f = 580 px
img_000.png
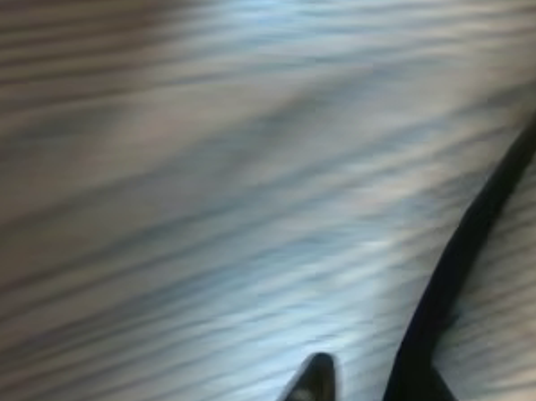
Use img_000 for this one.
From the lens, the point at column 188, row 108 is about 5.9 inches away.
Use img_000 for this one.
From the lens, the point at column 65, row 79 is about 5.6 inches away.
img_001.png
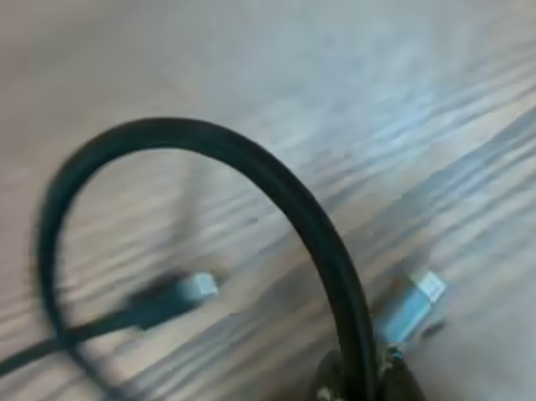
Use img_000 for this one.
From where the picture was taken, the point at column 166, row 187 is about 6.2 inches away.
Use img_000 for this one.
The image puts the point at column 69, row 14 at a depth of 5.4 inches.
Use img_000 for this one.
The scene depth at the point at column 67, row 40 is 5.5 inches.
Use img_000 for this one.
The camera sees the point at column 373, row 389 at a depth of 7.6 inches.
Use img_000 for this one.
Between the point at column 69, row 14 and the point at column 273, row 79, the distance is 1.9 inches.
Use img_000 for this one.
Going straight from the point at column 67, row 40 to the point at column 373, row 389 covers 5.5 inches.
